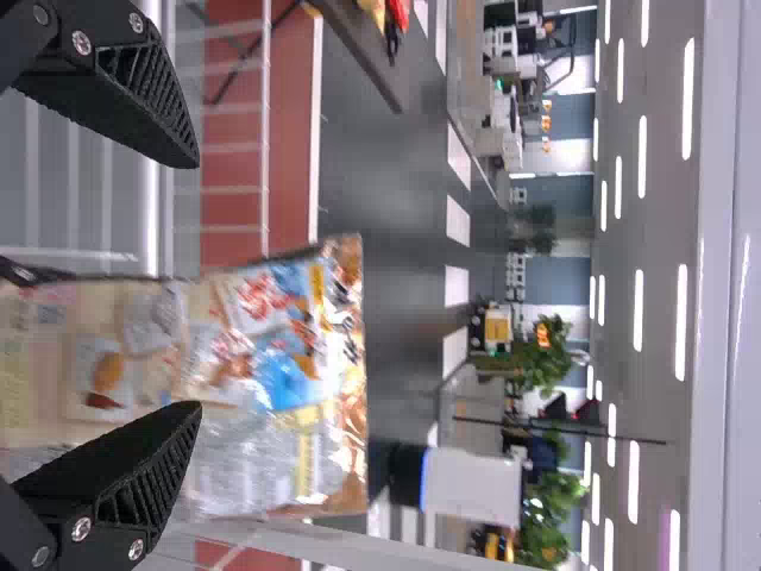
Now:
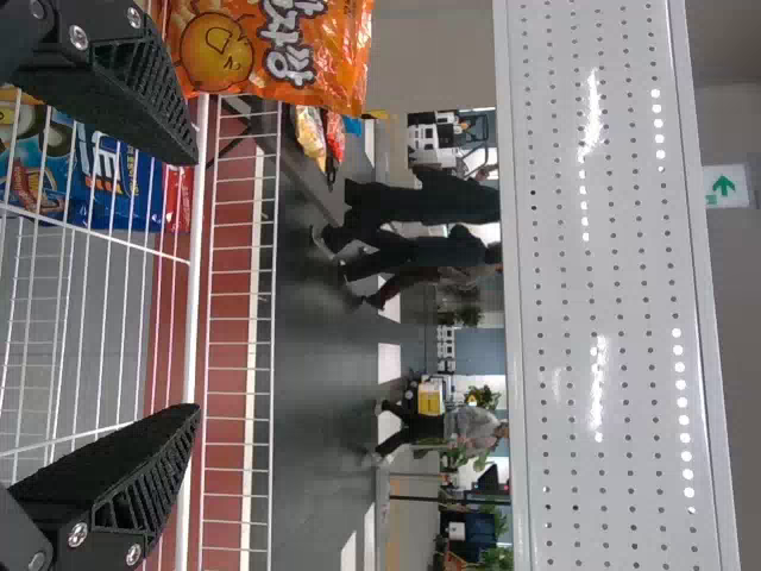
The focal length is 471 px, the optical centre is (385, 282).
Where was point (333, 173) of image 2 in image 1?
[395, 43]
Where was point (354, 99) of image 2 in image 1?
out of view
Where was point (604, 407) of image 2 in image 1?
out of view
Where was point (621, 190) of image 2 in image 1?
out of view
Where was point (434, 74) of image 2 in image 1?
out of view
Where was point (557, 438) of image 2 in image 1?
out of view
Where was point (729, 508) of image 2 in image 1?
out of view
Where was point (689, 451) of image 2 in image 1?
out of view
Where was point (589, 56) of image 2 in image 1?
out of view
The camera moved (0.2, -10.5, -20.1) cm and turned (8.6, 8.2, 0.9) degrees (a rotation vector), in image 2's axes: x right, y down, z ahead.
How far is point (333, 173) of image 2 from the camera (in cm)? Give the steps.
In image 1: (395, 43)
Lens distortion: small
Corrected for the turn = (395, 43) rotated by (-8.6, -8.2, -0.9) degrees = (326, 125)
Parallax in y = 125 - 173 = -48 px
Pixels from centre = 125 - 282 = -157 px
Depth = (focal length * move down - pixels from centre * move ahead) / parallax = (471 * (-10.5) - (-157) * (-20.1)) / (-48) = (-4945.5 - 3155.7) / (-48) = -8101.2 / (-48) = 168.8 cm
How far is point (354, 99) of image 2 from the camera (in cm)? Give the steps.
In image 1: out of view, so can't triangulate
Estimated depth ~ 50.2 cm
